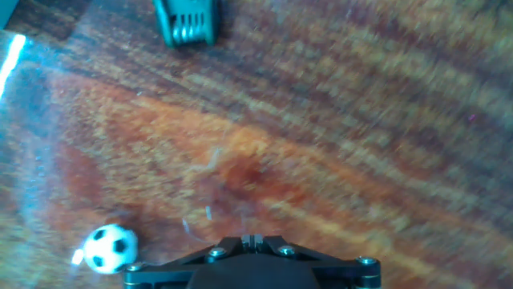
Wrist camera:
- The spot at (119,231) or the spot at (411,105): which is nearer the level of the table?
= spot at (411,105)
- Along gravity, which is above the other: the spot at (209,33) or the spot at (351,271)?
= spot at (351,271)
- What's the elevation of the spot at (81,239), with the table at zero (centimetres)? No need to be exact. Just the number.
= 0
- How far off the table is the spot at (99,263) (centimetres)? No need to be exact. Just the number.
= 3
